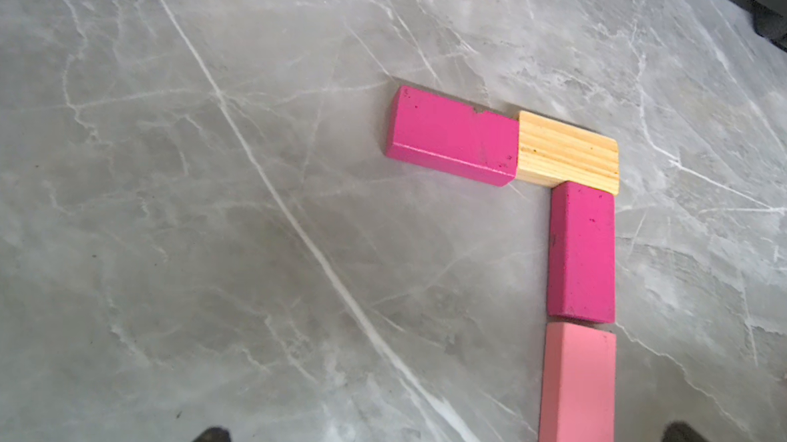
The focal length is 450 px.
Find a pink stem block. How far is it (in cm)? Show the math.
Position in the image: (575, 403)
Edges: (541, 403), (614, 407)
Apparent size = sqrt((614 - 541)^2 + (407 - 403)^2) = 73 px
Real size: about 3.3 cm
Depth = focal length * real size / apparent size = 450 * 3.3 / 73 = 20.3 cm
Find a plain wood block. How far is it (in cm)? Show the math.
Position in the image: (569, 153)
Edges: (561, 183), (574, 126)
Apparent size = sqrt((574 - 561)^2 + (183 - 126)^2) = 58 px
Real size: about 3.0 cm
Depth = focal length * real size / apparent size = 450 * 3.0 / 58 = 23.3 cm
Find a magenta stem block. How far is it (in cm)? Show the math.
Position in the image: (582, 253)
Edges: (581, 185), (581, 321)
Apparent size = 321 - 185 = 136 px
Real size: about 6.1 cm
Depth = focal length * real size / apparent size = 450 * 6.1 / 136 = 20.2 cm
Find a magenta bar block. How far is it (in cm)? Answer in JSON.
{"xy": [452, 136], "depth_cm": 20.2}
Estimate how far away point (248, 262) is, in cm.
17.2
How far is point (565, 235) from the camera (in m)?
0.21
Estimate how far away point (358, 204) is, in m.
0.19
